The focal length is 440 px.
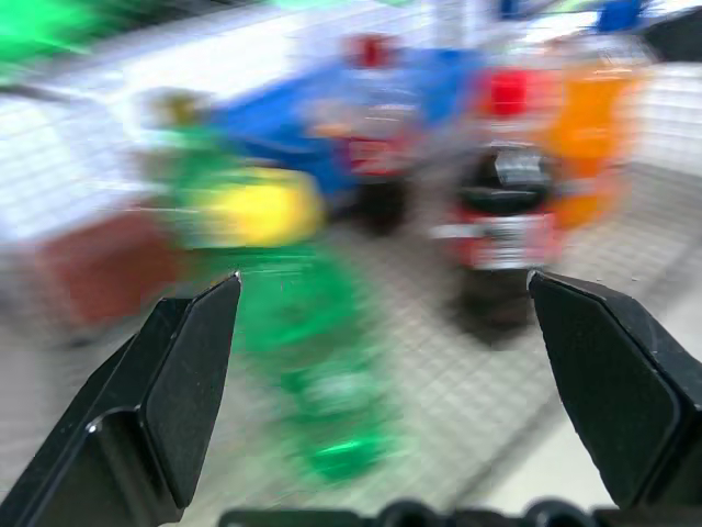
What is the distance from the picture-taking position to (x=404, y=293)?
328 millimetres

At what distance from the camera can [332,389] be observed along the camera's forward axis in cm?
16.4

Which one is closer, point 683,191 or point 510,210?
point 510,210

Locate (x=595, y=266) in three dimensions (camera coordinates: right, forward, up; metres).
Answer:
(0.181, 0.318, -0.001)

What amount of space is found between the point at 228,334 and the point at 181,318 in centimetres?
2.3

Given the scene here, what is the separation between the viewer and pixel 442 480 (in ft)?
0.707

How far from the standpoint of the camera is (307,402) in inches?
6.50

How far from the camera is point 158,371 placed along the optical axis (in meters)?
0.063

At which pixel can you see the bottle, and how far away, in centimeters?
(500, 220), 22.1 centimeters

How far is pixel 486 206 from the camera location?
0.223 metres

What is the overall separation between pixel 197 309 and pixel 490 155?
0.192 meters

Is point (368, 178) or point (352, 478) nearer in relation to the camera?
point (352, 478)

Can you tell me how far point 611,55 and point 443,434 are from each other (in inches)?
10.32

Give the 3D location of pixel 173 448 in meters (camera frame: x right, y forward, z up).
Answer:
(-0.027, 0.066, -0.028)

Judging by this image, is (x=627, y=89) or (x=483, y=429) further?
(x=627, y=89)

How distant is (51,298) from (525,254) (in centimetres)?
32.8

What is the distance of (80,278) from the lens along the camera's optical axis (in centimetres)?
31.1

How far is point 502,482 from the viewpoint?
210 mm
